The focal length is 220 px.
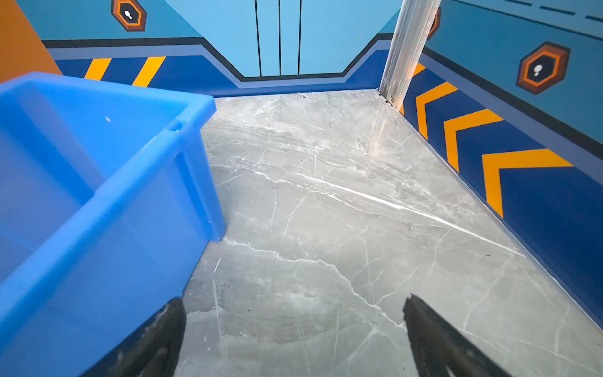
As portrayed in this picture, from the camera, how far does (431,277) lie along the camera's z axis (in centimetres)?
19.5

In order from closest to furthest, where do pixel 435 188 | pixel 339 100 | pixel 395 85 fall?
pixel 435 188, pixel 339 100, pixel 395 85

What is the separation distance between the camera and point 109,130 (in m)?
0.173

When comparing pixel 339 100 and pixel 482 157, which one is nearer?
pixel 482 157

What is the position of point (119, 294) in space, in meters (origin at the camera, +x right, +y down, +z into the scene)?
(-0.089, 0.048, 0.106)

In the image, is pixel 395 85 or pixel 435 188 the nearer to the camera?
pixel 435 188

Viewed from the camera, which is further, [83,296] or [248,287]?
[248,287]

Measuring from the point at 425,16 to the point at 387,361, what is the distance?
18.09 inches

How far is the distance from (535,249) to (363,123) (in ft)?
0.824

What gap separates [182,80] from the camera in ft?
1.279

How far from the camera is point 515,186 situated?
28.2 centimetres

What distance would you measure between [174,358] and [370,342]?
0.426ft

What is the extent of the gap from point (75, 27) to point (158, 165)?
40.0 cm

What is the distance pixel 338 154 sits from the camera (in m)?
0.296

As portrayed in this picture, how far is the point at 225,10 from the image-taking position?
33.7 centimetres

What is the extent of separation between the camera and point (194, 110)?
0.134 m

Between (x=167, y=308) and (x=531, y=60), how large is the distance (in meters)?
0.389

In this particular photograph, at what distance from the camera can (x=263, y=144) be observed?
0.302 m

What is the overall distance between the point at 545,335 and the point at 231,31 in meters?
0.490

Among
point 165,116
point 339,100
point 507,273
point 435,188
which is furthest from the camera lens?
point 339,100

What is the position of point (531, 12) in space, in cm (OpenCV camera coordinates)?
(25.0, -18.0, 24.4)

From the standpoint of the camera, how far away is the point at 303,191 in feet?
0.820

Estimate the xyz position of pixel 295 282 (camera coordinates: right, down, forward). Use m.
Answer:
(-0.006, 0.072, 0.184)
